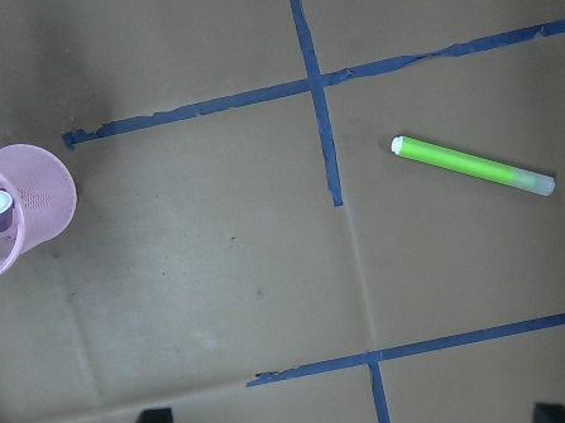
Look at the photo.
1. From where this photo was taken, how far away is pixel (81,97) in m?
0.472 m
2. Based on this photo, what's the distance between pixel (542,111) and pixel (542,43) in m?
0.053 m
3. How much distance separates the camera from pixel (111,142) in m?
0.479 m
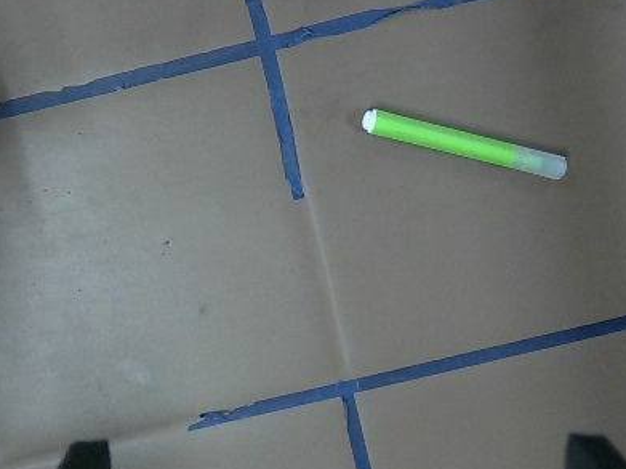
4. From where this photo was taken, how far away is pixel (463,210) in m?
0.494 m
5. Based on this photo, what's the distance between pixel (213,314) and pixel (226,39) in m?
0.183 m
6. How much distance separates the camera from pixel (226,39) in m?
0.457 m
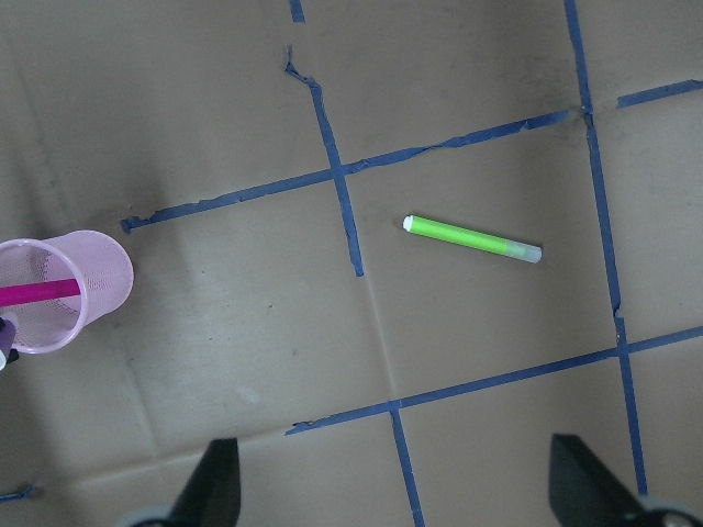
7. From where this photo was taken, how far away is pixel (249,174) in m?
0.471 m
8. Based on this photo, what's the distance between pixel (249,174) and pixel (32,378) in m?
0.296 m
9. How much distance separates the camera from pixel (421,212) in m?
0.482 m
